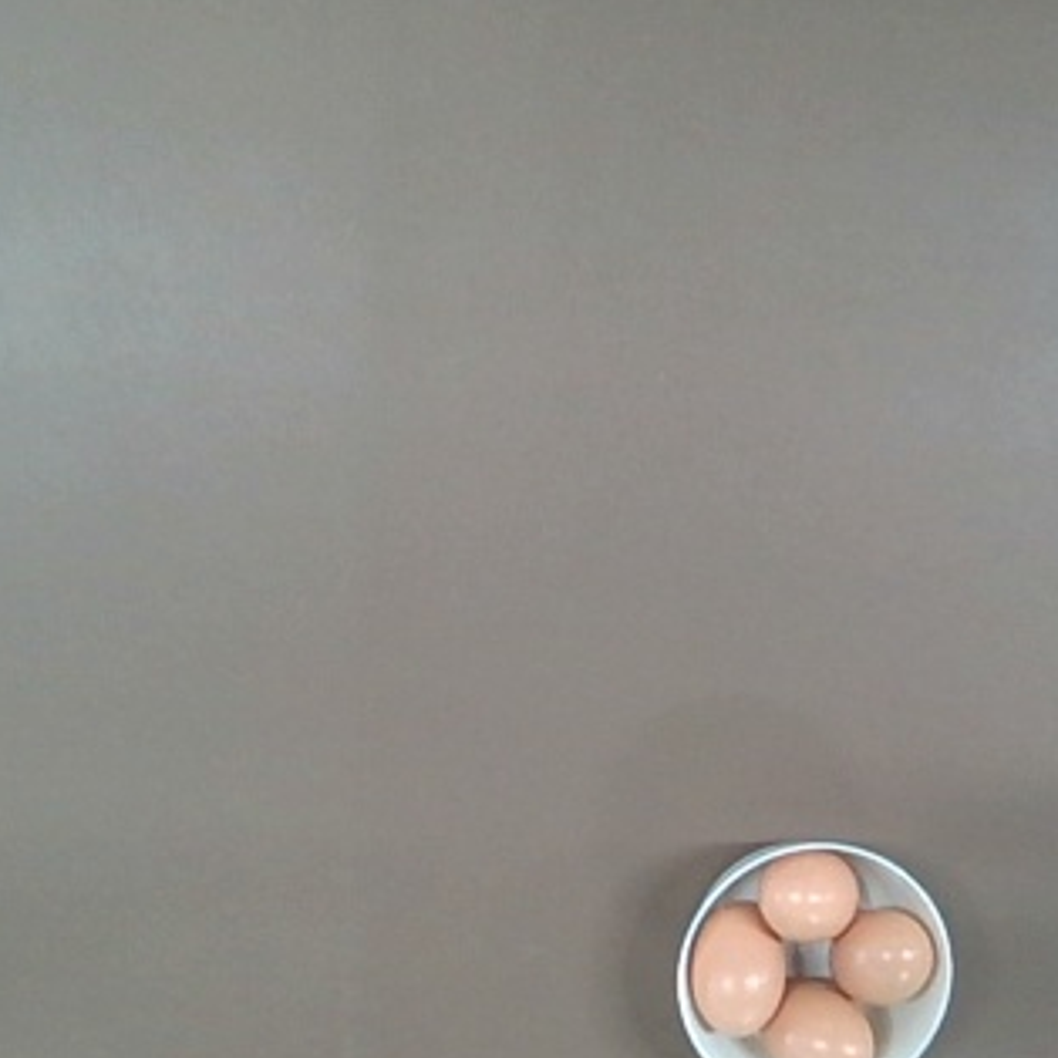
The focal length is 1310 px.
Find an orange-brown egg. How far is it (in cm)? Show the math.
Position in the image: (739, 961)
Edges: (739, 904), (739, 1036)
Apparent span = 1036 − 904 = 132 px
True span ≈ 5.5 cm
Distance from the camera = focal length × true span ÷ apparent span = 1310 × 5.5 ÷ 132 = 54.6 cm
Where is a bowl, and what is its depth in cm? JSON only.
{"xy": [911, 1025], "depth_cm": 56.3}
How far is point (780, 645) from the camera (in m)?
0.583
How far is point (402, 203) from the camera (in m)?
0.547
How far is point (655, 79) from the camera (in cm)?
54.8
